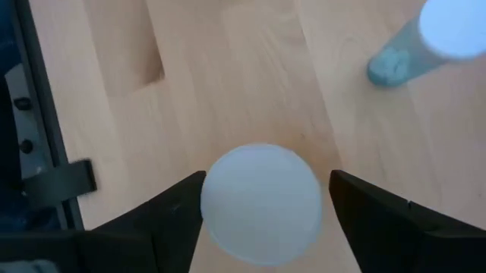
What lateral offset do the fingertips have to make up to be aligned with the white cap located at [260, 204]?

left: 4 mm

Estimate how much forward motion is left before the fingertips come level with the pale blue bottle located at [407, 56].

14 mm

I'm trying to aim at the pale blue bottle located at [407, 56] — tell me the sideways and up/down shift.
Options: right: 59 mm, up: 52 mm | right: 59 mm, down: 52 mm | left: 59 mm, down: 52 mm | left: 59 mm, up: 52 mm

right: 59 mm, up: 52 mm

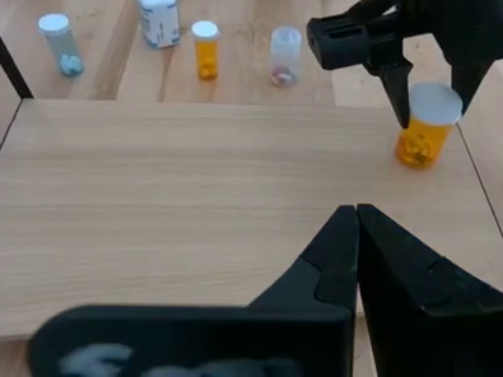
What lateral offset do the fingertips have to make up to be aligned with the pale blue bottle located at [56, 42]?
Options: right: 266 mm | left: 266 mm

left: 266 mm

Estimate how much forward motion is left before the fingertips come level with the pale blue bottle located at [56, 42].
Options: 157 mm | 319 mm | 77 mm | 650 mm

319 mm

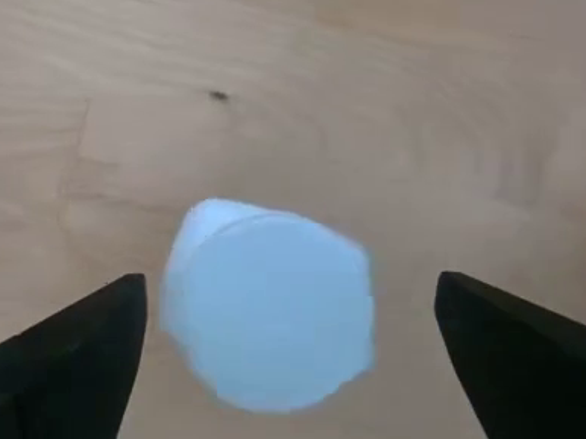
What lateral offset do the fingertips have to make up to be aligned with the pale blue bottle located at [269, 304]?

left: 5 mm

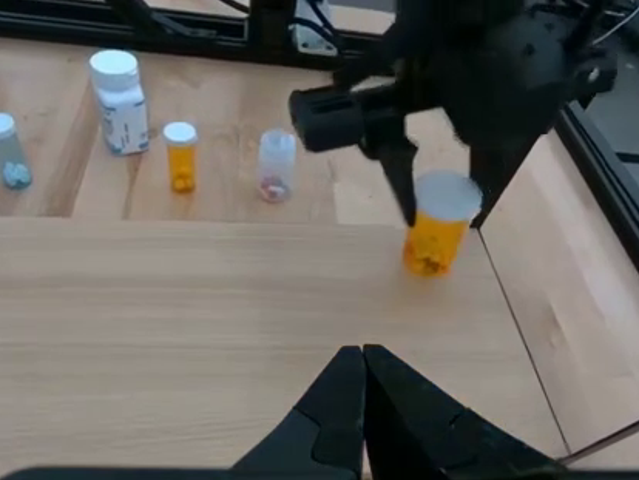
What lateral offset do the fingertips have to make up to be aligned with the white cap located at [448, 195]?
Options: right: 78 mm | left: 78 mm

right: 78 mm

